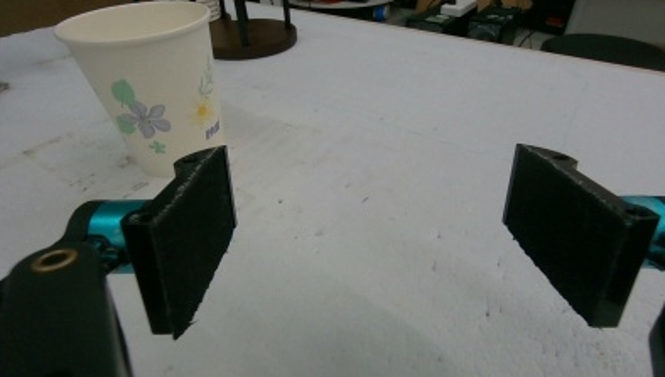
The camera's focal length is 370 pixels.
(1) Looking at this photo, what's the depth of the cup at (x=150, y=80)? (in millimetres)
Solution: The camera is 174 millimetres from the cup at (x=150, y=80).
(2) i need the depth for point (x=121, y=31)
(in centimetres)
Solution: Roughly 20.8 centimetres.
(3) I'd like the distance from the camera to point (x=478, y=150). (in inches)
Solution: About 8.8 inches.
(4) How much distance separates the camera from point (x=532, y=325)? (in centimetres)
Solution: That's 13.4 centimetres.
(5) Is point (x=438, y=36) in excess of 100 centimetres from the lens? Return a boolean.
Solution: False
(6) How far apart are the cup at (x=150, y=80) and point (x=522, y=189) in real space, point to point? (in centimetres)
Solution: Roughly 16.5 centimetres.
